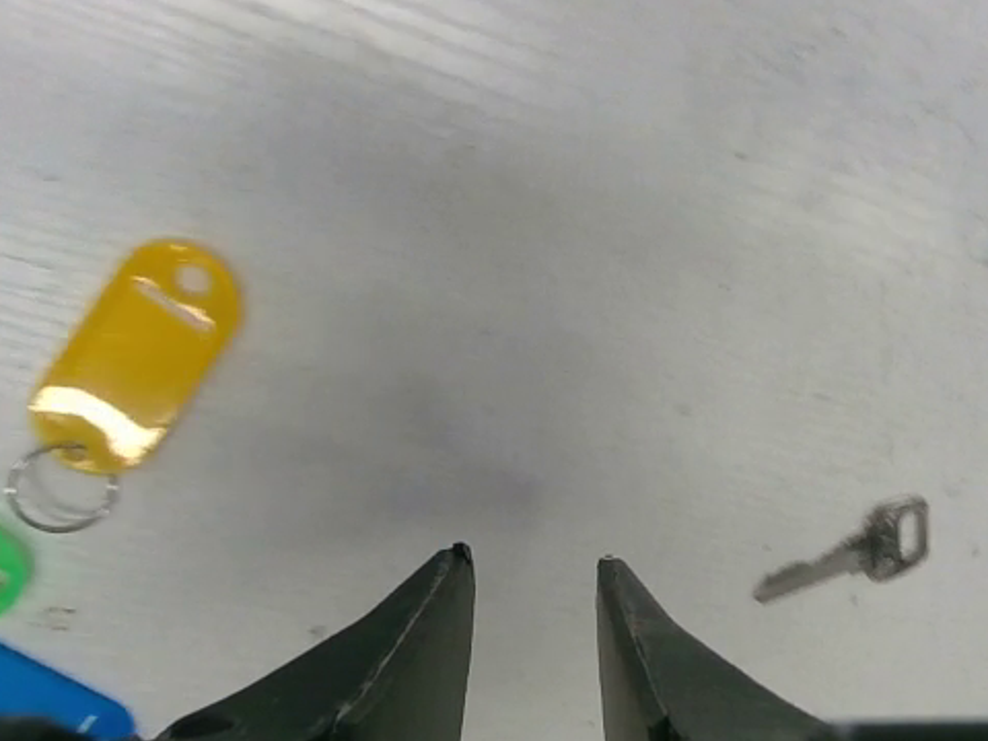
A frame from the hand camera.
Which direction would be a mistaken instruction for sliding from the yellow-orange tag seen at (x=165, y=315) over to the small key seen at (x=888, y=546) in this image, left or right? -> Left.
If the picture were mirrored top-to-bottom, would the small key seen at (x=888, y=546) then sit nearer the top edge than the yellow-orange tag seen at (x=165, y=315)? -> Yes.
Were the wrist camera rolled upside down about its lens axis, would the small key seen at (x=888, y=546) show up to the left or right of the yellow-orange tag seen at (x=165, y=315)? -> Left.
